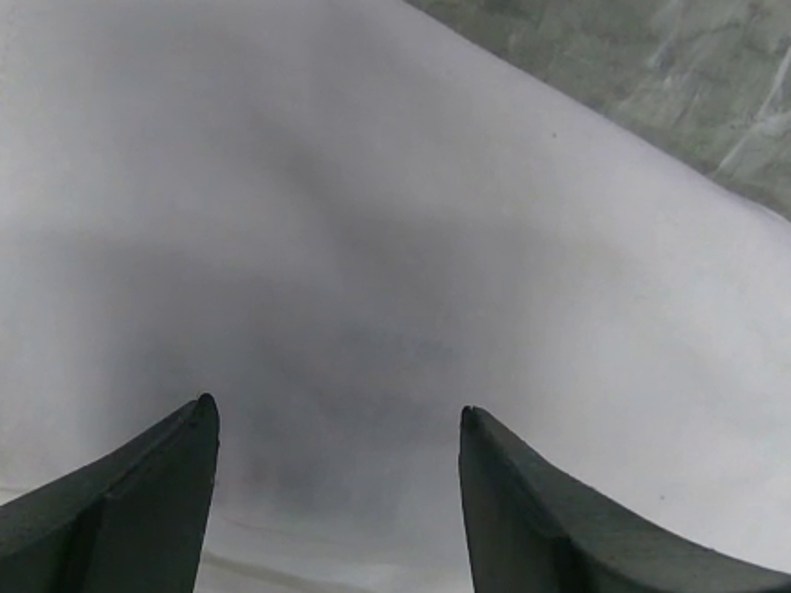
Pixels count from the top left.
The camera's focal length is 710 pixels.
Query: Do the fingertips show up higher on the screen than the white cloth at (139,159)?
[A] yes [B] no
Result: [B]
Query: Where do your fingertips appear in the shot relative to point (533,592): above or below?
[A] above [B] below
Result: [A]
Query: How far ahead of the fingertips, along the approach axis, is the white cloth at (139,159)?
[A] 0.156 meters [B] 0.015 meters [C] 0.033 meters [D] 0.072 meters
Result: [C]
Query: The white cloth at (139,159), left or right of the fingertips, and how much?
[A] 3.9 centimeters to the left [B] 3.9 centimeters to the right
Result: [A]
